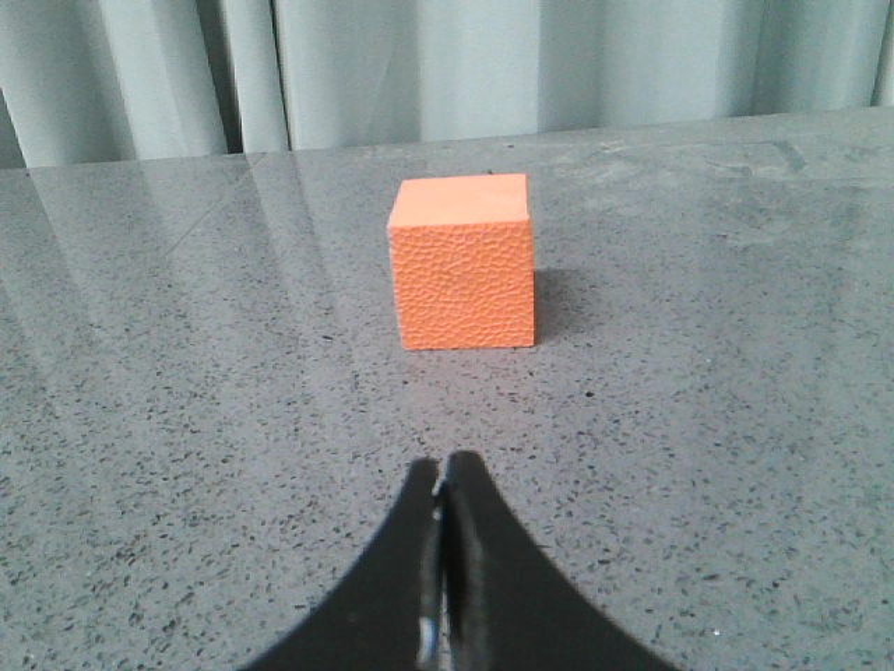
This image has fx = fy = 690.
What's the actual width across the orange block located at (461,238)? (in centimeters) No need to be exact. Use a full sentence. The orange block located at (461,238) is roughly 6 centimeters across.
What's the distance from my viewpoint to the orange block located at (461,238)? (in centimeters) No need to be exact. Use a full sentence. Along the camera's viewing axis, the orange block located at (461,238) is 28 centimeters out.
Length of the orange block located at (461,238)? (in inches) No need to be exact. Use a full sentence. End to end, the orange block located at (461,238) spans about 3 inches.
